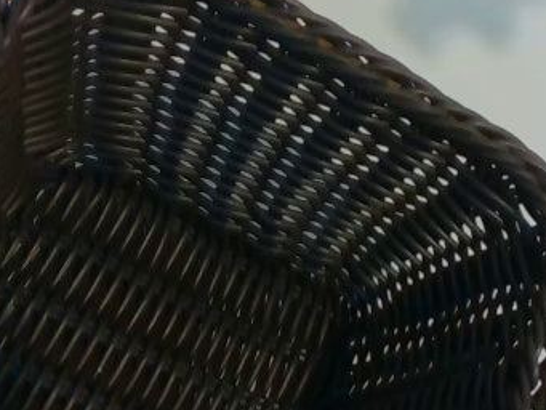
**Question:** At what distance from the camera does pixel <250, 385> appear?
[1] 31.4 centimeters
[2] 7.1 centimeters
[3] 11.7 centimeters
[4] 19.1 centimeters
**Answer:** 1

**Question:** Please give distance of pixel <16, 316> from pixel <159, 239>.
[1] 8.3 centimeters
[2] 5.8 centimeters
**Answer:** 2

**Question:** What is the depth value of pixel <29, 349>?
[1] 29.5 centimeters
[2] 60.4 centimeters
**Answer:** 1

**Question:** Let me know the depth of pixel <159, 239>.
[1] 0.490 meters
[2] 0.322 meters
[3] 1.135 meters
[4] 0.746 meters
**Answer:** 2

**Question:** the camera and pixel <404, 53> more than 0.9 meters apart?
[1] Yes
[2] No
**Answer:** 2

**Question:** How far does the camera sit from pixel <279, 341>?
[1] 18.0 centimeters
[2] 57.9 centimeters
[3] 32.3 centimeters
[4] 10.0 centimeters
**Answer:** 3

